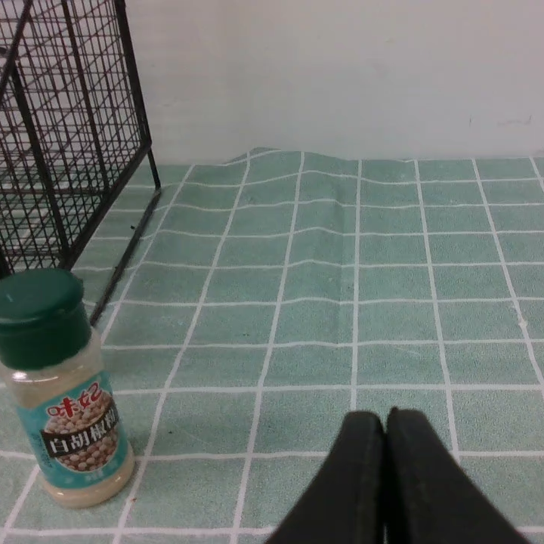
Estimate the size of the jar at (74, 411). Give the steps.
Actual size ≈ 10.7 cm
Endpoints: (16, 273), (111, 497)
Apparent size = √((111 − 16)² + (497 − 273)²) = 243 px
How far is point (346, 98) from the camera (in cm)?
56.5
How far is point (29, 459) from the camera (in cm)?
32.6
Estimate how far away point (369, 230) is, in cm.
49.7
